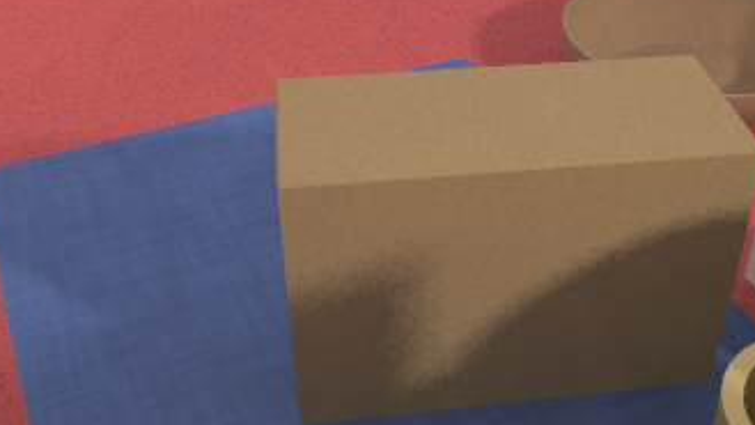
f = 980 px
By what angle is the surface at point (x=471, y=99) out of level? about 0 deg
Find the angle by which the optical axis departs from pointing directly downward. about 52 deg
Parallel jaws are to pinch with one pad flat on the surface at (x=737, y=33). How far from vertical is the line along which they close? about 42 deg
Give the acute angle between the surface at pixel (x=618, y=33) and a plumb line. about 50 deg
